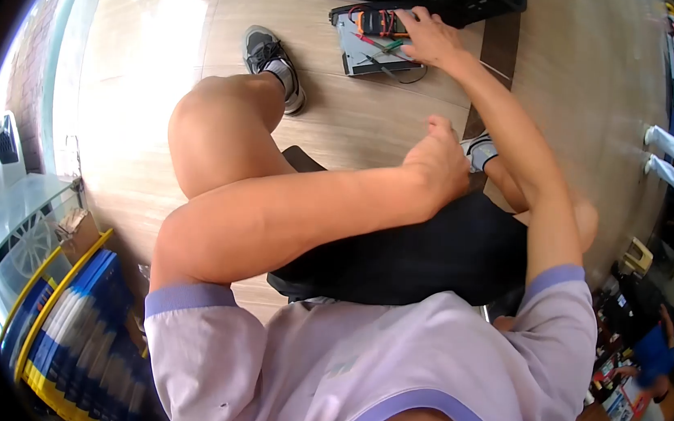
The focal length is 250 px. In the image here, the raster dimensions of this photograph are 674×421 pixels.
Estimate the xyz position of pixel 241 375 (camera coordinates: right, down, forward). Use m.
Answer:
(-0.078, 0.130, 0.155)

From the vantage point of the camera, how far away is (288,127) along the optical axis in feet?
2.05

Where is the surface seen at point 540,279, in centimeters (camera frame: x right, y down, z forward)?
(22.0, 7.7, 19.6)

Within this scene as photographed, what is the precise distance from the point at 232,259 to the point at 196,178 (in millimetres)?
78

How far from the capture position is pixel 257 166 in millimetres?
205

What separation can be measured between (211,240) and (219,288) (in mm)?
47

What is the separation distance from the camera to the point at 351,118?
62.7cm

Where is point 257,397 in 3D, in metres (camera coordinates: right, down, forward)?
(-0.073, 0.162, 0.164)

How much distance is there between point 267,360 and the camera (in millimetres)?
206

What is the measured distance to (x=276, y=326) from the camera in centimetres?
26.8

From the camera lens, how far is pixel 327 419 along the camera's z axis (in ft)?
0.46

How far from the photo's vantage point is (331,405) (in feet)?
0.50

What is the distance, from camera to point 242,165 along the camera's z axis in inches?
7.70

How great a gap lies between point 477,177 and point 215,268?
681mm

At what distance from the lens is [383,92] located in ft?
2.01
